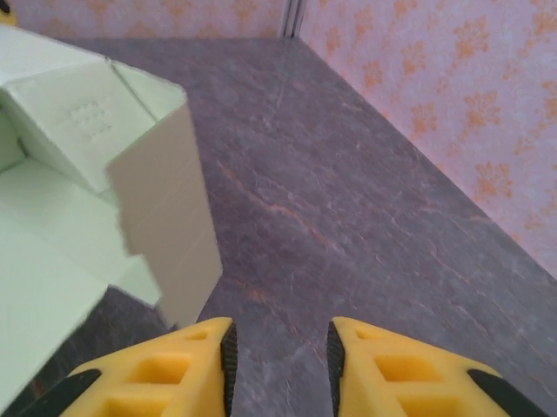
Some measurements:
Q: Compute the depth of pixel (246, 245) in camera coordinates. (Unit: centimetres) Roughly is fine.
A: 35 centimetres
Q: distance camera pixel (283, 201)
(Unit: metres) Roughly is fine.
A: 0.40 metres
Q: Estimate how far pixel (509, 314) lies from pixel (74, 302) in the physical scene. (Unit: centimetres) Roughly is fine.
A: 39 centimetres
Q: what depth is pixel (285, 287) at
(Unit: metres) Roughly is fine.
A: 0.32 metres
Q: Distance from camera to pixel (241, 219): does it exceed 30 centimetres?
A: Yes
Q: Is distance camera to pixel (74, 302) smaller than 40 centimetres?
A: Yes
